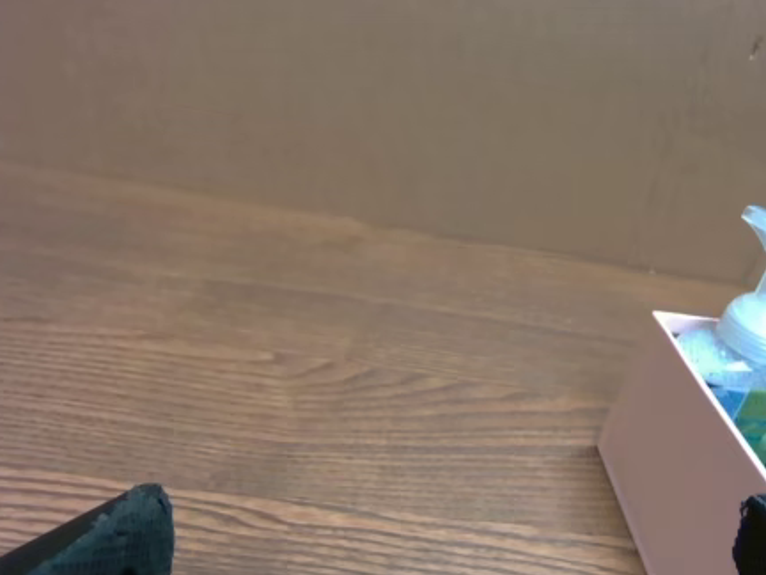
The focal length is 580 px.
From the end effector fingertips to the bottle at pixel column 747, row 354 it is 24.0 centimetres.
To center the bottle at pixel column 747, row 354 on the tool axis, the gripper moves 14.4 centimetres right and 7.3 centimetres down.
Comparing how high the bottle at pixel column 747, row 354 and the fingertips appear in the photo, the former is higher.
